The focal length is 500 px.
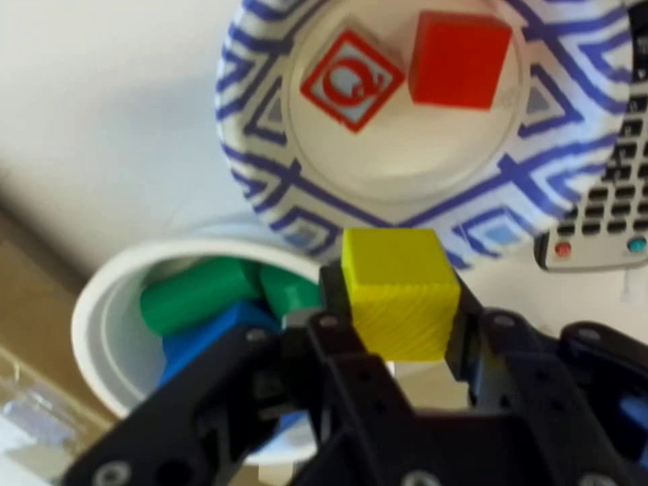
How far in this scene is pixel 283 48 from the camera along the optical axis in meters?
0.199

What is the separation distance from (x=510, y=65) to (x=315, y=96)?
0.081 m

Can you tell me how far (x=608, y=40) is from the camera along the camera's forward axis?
17.2 centimetres

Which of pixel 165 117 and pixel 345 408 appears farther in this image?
pixel 165 117

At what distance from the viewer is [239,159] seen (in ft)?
0.649

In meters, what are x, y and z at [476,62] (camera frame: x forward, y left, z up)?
(0.191, -0.057, 0.068)

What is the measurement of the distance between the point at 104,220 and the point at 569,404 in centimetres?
23.7

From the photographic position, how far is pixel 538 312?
281mm

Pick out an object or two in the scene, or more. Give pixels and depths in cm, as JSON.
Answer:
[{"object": "remote", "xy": [622, 175], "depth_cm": 21.5}, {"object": "red block", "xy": [459, 61], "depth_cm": 19.1}, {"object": "white bowl", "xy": [120, 343], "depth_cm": 23.3}, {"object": "patterned bowl", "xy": [406, 162], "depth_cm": 23.4}, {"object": "yellow block", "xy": [403, 320], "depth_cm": 14.7}]

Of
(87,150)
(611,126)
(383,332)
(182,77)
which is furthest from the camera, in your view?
(87,150)

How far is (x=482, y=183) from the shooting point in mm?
227

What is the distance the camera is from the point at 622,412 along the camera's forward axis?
4.49 inches

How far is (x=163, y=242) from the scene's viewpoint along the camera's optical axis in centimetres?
19.8

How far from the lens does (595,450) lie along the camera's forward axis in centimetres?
7.8

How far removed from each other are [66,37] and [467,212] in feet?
0.629

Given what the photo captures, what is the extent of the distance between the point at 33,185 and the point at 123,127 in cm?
6.4

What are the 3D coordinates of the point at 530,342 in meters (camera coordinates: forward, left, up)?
(0.120, -0.049, -0.024)

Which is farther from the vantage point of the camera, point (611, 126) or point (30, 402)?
point (30, 402)
